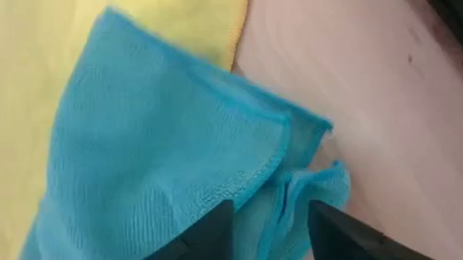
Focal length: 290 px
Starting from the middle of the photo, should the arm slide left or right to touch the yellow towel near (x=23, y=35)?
Left.
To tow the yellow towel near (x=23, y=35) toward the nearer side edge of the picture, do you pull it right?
No.
